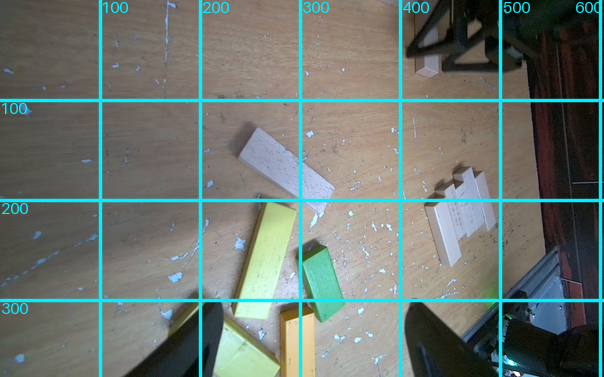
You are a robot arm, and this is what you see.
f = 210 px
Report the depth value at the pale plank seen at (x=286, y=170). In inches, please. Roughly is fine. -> 7 inches
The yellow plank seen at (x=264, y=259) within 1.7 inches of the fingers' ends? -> No
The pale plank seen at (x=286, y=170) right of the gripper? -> No
